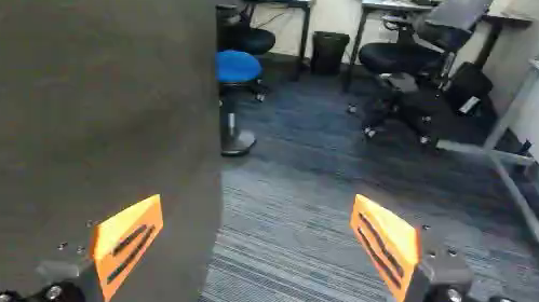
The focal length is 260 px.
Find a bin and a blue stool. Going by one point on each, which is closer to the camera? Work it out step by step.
Bin: at (328, 52), depth ≈ 268.9 cm
Blue stool: at (238, 67), depth ≈ 132.2 cm
Depths: 132.2 < 268.9
Closer to the camera: blue stool
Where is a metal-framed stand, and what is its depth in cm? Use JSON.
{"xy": [512, 184], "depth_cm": 131.6}
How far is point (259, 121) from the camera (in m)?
1.977
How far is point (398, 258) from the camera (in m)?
0.125
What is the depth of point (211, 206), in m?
0.985
